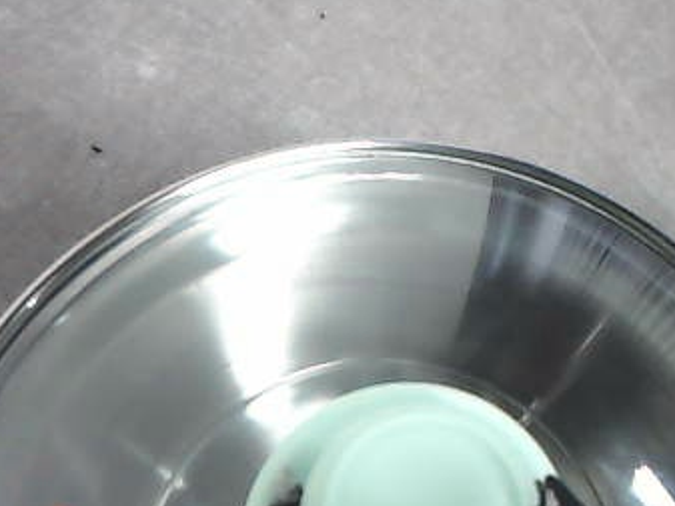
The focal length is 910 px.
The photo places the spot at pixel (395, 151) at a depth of 172 millimeters.
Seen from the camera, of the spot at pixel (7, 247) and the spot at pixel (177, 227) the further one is the spot at pixel (7, 247).
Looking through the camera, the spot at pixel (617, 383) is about 171 millimeters away.
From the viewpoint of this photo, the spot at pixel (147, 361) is 163 millimeters away.
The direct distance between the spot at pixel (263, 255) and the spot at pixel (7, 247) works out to 187 millimeters.
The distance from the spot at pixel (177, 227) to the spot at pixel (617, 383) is 88 millimeters.
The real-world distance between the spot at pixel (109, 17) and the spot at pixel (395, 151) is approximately 235 millimeters.
